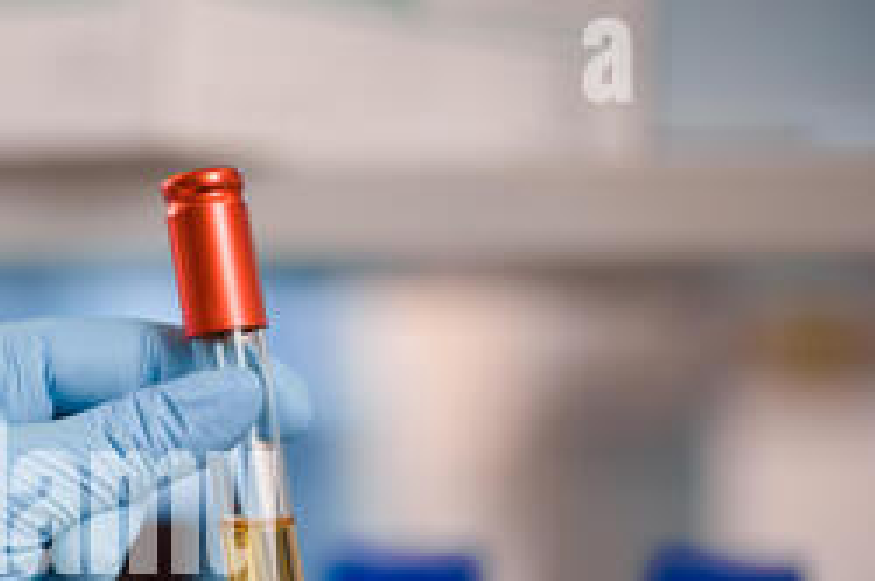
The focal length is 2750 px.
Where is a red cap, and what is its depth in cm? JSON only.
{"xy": [215, 253], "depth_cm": 62.9}
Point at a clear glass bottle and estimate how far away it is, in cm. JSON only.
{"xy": [264, 449], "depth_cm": 67.5}
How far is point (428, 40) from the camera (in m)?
0.93
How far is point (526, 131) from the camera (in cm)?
93.0
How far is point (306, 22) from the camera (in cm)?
90.3
